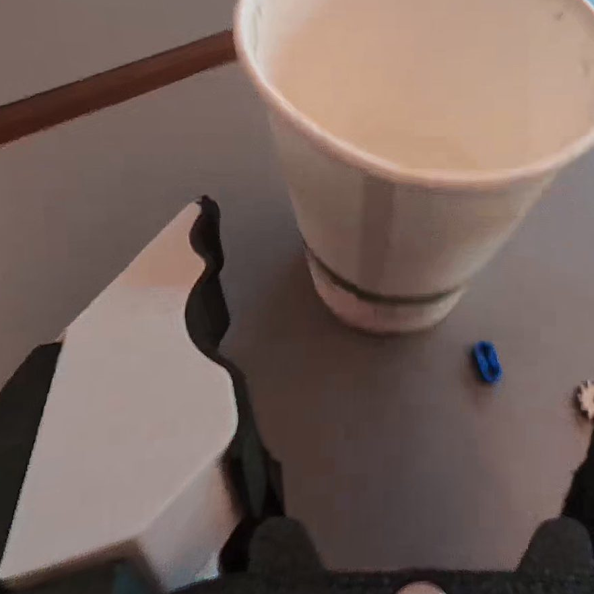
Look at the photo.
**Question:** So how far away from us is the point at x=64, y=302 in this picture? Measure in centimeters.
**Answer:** 21

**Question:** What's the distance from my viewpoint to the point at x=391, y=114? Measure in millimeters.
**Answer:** 158

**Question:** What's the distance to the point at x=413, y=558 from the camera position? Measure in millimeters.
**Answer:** 170

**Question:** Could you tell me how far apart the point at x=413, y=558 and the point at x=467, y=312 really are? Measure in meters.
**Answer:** 0.08

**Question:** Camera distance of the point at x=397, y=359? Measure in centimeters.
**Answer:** 20

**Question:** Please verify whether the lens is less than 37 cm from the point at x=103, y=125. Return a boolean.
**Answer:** True

